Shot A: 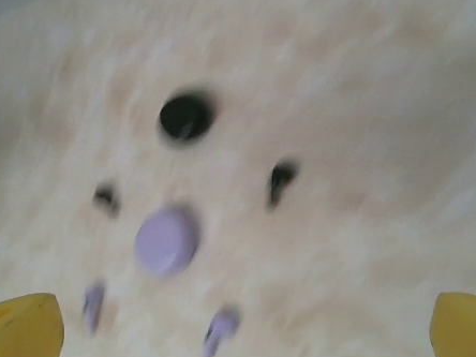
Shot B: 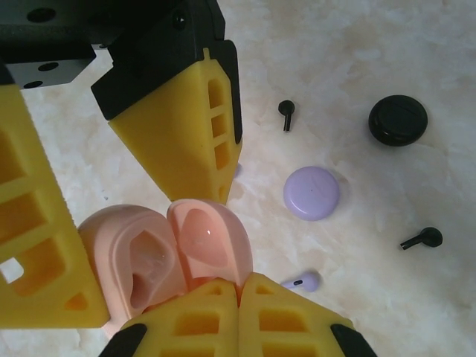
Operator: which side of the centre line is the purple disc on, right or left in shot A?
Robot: left
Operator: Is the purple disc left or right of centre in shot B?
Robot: right
